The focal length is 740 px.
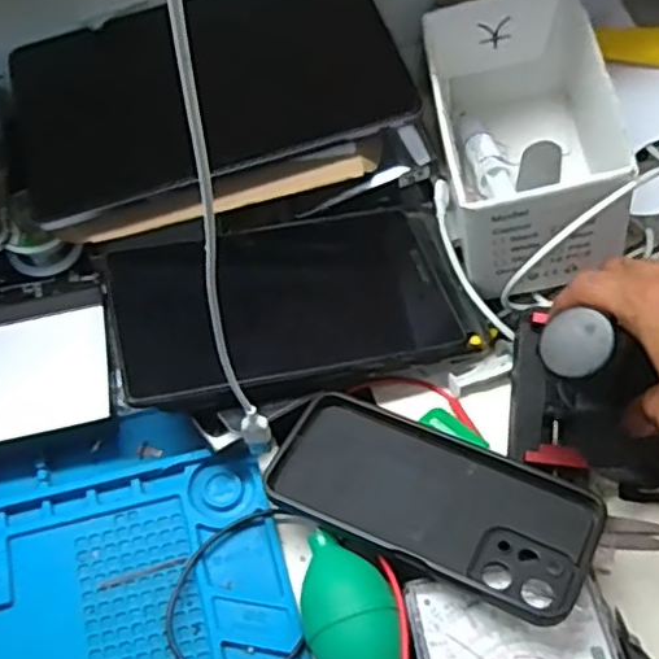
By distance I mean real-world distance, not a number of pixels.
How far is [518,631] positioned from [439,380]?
16.7cm

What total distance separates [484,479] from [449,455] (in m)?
0.024

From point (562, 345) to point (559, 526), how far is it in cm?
9.5

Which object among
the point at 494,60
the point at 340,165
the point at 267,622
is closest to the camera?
the point at 267,622

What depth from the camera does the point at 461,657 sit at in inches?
14.15

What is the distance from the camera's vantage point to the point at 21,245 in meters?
0.493

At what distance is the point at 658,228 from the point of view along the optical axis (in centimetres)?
53.7

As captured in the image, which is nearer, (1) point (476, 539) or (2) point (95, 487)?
(1) point (476, 539)

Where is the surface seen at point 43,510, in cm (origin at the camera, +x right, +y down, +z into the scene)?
(-17.2, 10.9, 42.6)

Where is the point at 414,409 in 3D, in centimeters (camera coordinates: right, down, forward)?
(5.2, 5.2, 46.9)

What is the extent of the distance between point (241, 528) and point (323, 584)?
7.2 cm

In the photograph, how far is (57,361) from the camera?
19.69 inches

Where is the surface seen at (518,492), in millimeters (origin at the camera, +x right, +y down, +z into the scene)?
(102, 90, 403)

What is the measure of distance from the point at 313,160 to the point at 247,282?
104mm

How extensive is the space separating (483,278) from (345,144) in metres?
0.121

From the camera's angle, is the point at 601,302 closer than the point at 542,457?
Yes

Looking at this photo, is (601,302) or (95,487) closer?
(601,302)

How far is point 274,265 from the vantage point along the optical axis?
1.791ft

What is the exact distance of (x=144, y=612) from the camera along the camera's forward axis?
398mm

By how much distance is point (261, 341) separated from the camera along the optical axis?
0.559 m

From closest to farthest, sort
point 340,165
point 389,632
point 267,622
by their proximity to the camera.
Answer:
point 389,632
point 267,622
point 340,165

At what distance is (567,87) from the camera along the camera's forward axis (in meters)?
0.573

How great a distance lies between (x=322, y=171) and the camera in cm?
49.0
